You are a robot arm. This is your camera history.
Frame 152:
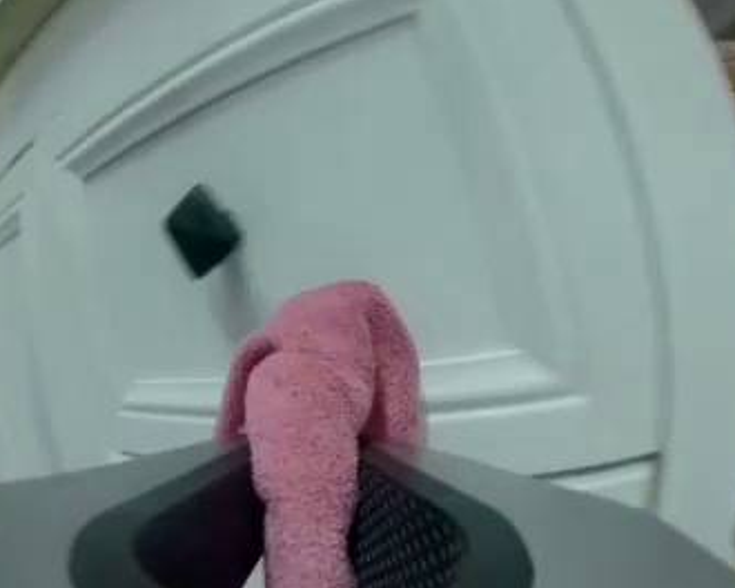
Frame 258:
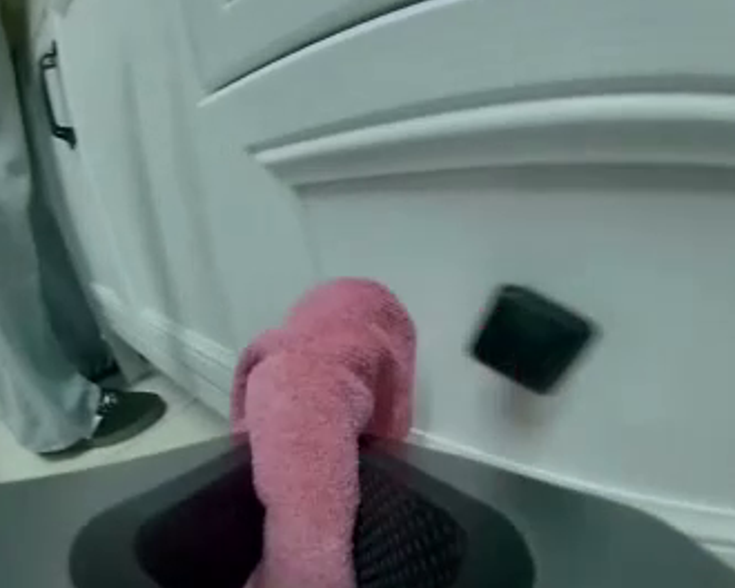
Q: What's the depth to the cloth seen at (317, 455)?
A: 8.5 centimeters from the camera.
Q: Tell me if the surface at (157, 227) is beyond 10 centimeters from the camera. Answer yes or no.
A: yes
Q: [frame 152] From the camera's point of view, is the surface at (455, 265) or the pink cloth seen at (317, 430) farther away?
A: the surface at (455, 265)
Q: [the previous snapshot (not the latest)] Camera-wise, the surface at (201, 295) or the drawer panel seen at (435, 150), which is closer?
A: Going with the drawer panel seen at (435, 150).
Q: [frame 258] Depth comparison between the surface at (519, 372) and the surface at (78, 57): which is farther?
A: The surface at (78, 57) is deeper.
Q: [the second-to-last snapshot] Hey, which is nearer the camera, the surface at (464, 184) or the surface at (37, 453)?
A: The surface at (464, 184) is closer.
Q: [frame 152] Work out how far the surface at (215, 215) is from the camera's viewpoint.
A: Maybe 11.1 centimeters.
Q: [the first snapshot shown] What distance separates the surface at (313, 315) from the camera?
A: 10.5 centimeters, roughly.
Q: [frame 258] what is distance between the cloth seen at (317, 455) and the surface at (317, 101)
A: Somewhere around 11.6 centimeters.
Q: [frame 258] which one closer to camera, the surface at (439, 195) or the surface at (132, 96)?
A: The closer one is the surface at (439, 195).
